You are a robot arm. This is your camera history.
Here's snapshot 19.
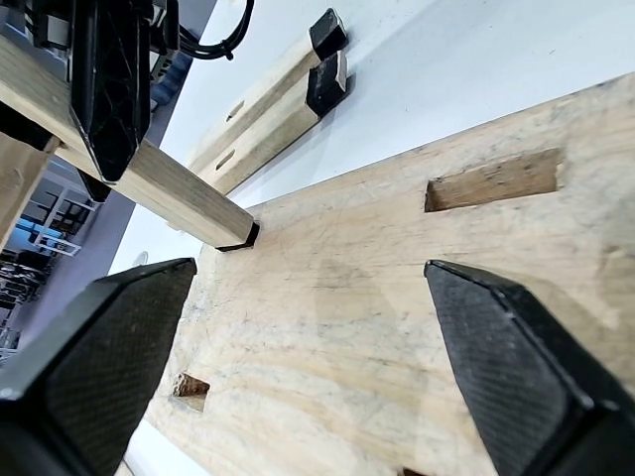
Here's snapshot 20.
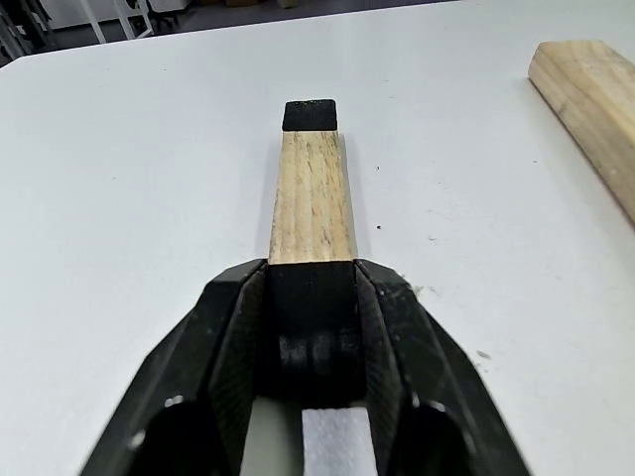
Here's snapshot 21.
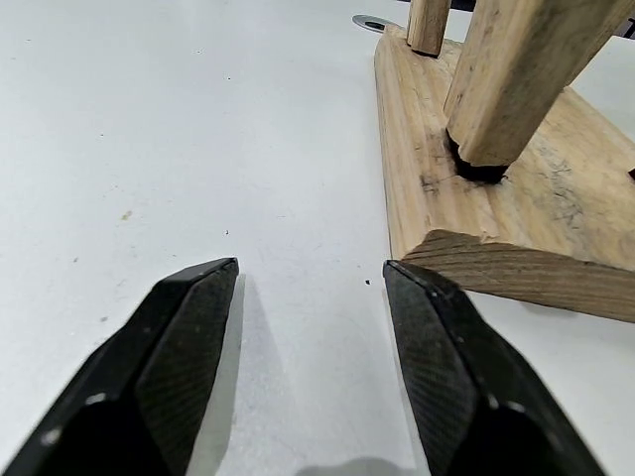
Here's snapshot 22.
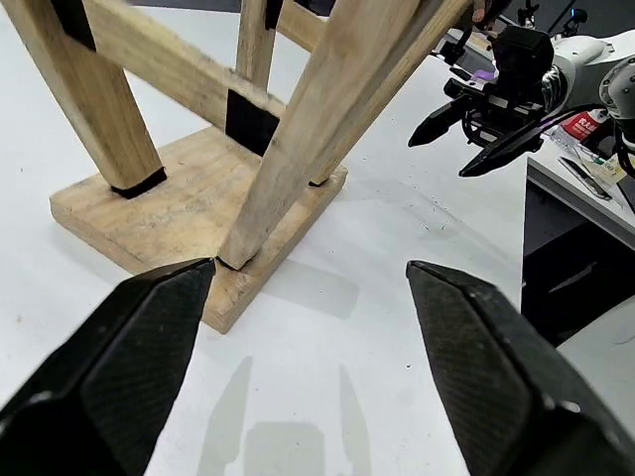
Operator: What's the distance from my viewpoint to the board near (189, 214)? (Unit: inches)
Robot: It's 8.7 inches away.
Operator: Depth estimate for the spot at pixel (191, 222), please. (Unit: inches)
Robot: Around 8.6 inches.
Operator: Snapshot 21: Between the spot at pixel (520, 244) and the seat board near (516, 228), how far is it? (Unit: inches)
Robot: ~0.3 inches
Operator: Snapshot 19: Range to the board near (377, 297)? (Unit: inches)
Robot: Somewhere near 4.6 inches.
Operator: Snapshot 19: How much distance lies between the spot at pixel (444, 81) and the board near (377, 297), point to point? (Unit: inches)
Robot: ~4.8 inches
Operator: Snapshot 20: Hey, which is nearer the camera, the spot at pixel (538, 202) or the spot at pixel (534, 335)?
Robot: That's the spot at pixel (534, 335).
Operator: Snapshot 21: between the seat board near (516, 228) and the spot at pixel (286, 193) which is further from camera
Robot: The spot at pixel (286, 193) lies farther out.
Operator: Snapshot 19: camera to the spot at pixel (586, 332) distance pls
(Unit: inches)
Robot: 3.1 inches, roughly.
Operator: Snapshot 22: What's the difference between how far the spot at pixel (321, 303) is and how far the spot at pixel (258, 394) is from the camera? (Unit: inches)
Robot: The spot at pixel (321, 303) is farther by 2.4 inches.
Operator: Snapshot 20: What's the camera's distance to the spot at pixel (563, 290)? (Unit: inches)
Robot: The camera is 4.1 inches from the spot at pixel (563, 290).
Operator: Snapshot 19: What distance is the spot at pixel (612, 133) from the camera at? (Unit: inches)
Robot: About 3.4 inches.
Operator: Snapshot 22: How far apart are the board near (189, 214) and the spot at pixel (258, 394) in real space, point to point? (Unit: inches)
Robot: Best guess: 5.3 inches.
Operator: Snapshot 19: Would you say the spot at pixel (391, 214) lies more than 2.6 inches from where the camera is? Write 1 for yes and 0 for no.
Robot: 1
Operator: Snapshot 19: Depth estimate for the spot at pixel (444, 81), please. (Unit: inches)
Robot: 6.1 inches.
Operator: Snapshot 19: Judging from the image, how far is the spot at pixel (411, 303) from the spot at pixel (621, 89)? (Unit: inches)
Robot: Straight line: 3.6 inches.
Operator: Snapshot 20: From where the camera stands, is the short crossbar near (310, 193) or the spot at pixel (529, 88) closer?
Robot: The short crossbar near (310, 193) is the nearer one.
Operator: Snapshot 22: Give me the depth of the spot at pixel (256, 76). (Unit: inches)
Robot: The depth is 9.7 inches.
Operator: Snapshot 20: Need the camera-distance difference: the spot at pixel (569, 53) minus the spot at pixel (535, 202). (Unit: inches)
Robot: 1.5 inches more distance.
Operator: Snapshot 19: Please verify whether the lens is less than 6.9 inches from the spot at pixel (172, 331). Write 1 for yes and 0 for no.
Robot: 1
